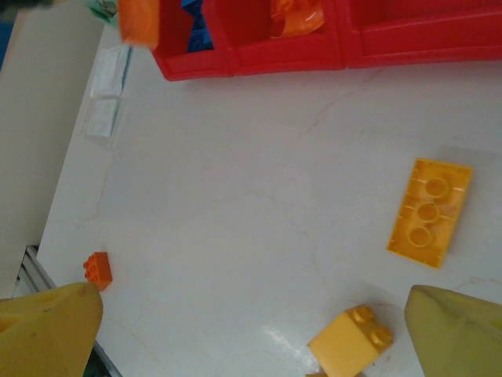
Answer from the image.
Sweeping the yellow lego at (433, 200) farther from the orange curved lego at (138, 15): fingers go on which side of the yellow lego at (433, 200), right or left, in the camera view? -> Left.
Which direction, right or left, is a sideways-moving arm going if it passes over the orange curved lego at (138, 15) before the yellow lego at (433, 200)? -> Right.
